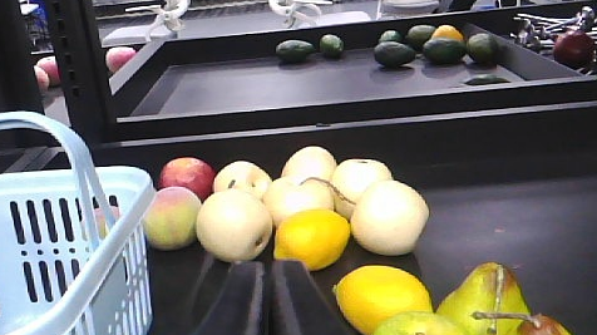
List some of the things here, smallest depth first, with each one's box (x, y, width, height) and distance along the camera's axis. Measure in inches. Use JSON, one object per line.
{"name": "yellow lemon", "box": [273, 208, 77, 63], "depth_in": 25.3}
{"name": "green apple", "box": [350, 179, 79, 77], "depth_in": 25.5}
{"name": "green apple", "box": [196, 188, 77, 74], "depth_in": 26.2}
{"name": "green apple", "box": [262, 177, 72, 50], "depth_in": 27.8}
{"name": "green avocado", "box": [423, 38, 44, 27], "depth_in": 55.6}
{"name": "green avocado", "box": [374, 41, 42, 28], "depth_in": 55.9}
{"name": "yellow lemon", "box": [430, 24, 35, 17], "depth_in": 57.2}
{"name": "green avocado", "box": [405, 24, 30, 27], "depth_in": 60.5}
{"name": "green avocado", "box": [276, 39, 40, 24], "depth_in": 61.7}
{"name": "green avocado", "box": [319, 34, 25, 25], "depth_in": 62.0}

